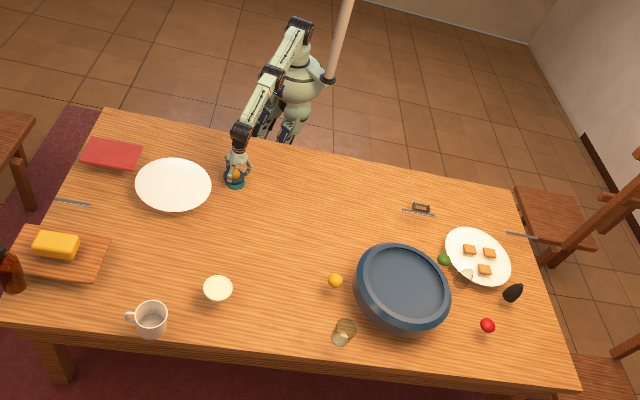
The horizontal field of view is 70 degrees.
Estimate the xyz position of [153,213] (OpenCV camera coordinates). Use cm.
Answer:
(-68.5, 5.6, 187.1)

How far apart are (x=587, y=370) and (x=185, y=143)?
227.4cm

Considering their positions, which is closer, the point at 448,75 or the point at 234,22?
the point at 234,22

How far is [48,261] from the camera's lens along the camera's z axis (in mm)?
1552

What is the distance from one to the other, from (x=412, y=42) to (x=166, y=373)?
433.2 centimetres

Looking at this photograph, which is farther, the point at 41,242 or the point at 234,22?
the point at 234,22

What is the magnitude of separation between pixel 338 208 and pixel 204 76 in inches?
86.14

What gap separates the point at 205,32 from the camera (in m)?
4.190

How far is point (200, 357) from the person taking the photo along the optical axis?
66.79 inches

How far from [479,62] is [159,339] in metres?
4.857

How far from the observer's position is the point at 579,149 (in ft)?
14.912

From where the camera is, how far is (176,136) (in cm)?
219.0

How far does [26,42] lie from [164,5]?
1.306 m

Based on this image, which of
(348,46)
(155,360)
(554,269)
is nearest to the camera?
(155,360)

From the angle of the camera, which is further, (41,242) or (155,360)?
(155,360)

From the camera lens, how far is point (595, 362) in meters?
2.311

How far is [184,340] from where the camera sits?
156.6cm

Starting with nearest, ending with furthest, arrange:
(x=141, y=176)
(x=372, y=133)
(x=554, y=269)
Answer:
(x=141, y=176) → (x=554, y=269) → (x=372, y=133)

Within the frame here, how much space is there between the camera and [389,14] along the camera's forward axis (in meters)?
5.464

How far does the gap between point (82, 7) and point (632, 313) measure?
197.26 inches

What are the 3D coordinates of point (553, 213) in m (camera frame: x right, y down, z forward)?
(1.551, 0.090, 3.019)

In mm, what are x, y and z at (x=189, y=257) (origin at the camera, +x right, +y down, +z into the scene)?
(-511, 225, 1781)

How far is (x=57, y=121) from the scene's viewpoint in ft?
9.885
